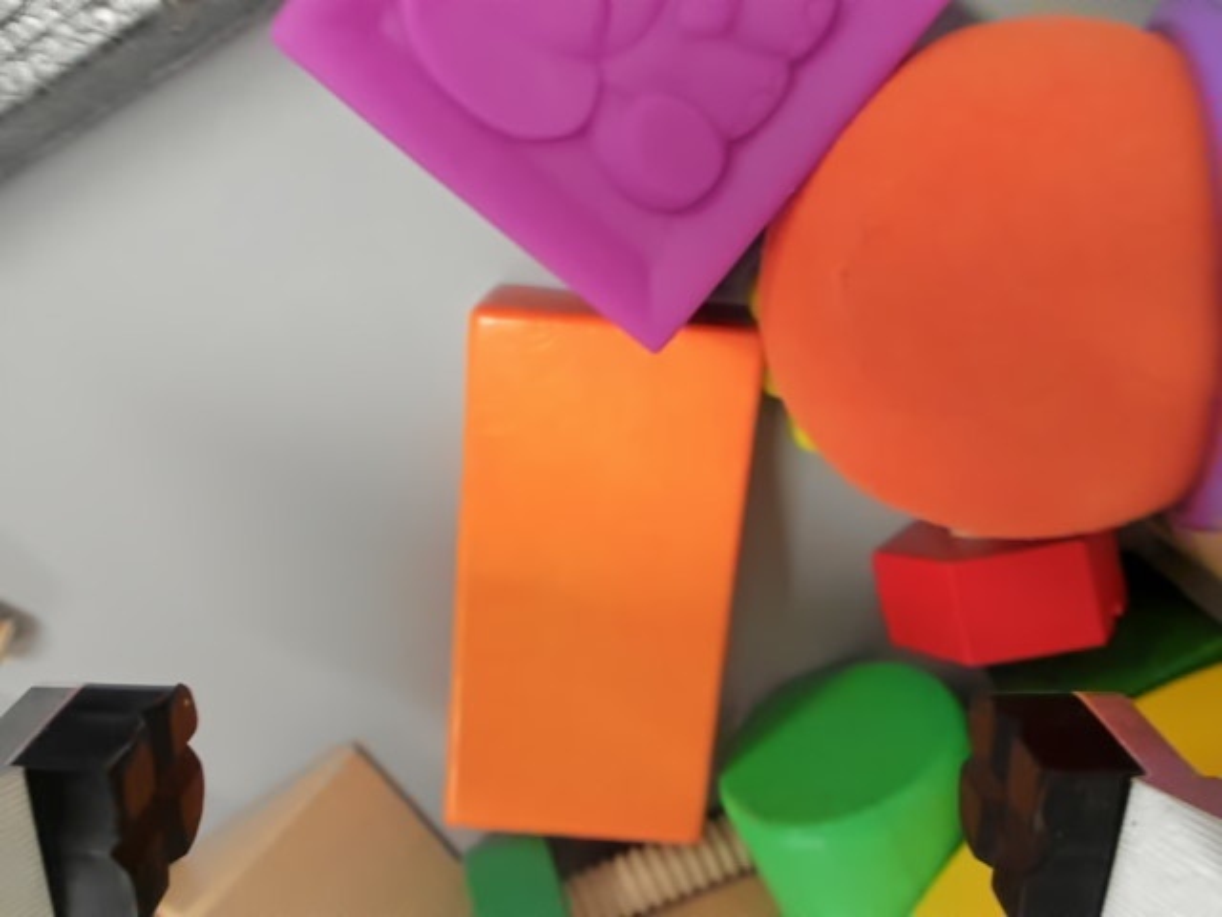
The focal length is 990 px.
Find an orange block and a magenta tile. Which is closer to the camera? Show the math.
Orange block: pixel (608, 449), depth ≈ 14.9 cm
Magenta tile: pixel (634, 138), depth ≈ 10.7 cm
Comparison: 10.7 < 14.9
Closer to the camera: magenta tile
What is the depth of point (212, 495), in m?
0.174
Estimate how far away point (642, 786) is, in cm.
16.4
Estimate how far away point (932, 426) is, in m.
0.101
